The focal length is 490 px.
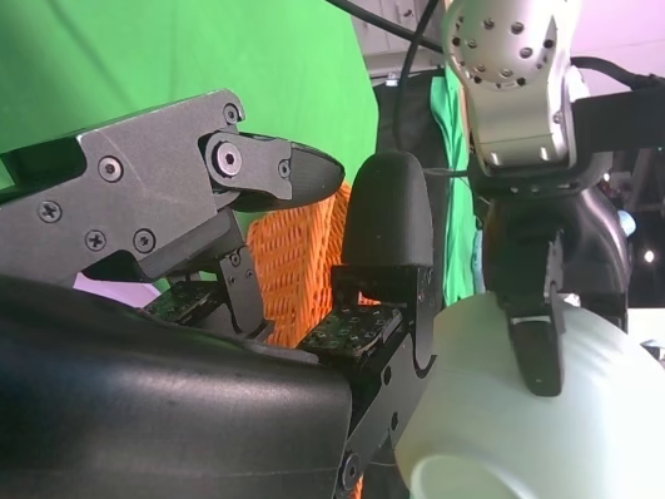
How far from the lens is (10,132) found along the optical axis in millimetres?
238

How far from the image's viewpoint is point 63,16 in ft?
0.896

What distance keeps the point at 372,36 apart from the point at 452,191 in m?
1.304

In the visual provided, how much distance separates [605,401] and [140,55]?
346 mm

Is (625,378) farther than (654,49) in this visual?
No

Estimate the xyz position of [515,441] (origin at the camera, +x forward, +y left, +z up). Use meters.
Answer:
(0.249, -0.097, -0.102)

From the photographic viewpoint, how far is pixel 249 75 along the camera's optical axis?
18.35 inches

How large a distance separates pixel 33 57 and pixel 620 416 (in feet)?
1.142

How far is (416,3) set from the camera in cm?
205.6

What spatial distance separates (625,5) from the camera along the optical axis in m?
2.218

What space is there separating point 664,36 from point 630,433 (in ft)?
9.138

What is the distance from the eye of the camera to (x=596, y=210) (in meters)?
0.261

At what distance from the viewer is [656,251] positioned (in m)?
5.058

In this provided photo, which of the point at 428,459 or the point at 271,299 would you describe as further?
the point at 271,299

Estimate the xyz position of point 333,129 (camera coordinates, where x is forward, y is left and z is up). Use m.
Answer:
(0.673, -0.003, 0.163)

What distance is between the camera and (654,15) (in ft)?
7.348
